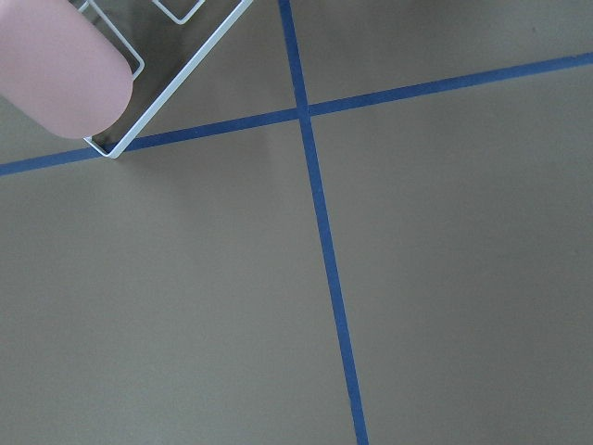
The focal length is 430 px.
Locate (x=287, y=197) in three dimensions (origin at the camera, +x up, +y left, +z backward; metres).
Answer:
(0.024, 0.008, -0.373)

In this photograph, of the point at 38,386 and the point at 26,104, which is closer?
the point at 26,104

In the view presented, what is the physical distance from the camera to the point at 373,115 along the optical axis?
0.370 metres

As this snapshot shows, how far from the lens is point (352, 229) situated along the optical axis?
372 millimetres

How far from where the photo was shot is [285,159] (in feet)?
1.224

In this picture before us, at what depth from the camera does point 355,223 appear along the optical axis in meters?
0.372

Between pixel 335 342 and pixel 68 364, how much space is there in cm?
23.8

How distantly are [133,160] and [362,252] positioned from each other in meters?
0.215

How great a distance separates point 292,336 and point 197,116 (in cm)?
20.9

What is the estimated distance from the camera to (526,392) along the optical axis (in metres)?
0.369

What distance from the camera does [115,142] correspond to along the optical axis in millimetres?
377

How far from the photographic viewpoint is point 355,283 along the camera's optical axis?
0.372 m

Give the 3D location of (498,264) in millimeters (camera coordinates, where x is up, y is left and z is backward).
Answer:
(-34, -172, -368)

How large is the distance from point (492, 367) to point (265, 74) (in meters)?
0.319

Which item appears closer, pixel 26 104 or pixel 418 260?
pixel 26 104

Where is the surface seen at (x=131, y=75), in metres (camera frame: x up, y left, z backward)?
(0.110, 0.122, -0.317)

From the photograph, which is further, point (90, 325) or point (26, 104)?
point (90, 325)

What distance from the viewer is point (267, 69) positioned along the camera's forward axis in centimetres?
37.2

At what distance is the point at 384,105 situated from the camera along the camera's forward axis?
1.212 ft

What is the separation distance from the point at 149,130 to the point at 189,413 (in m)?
0.250

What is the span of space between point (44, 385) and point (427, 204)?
0.373 m
